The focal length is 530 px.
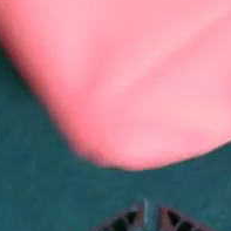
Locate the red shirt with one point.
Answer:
(230, 0)

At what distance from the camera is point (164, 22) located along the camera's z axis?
0.203 m

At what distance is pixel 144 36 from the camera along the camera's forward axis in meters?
0.206

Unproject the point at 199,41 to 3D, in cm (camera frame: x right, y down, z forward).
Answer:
(3.2, -2.8, 20.3)

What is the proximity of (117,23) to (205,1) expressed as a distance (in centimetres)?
3.4

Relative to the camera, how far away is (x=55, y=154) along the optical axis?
0.243m

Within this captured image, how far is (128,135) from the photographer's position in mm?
219

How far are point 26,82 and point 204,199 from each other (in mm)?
93

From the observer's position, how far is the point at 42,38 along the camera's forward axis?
214 millimetres

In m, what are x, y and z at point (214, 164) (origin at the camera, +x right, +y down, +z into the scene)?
(0.043, 0.022, 0.234)

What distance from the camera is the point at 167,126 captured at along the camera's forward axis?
0.215m

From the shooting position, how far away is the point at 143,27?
0.205 m

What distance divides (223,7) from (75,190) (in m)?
0.107

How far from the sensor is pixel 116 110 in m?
0.217
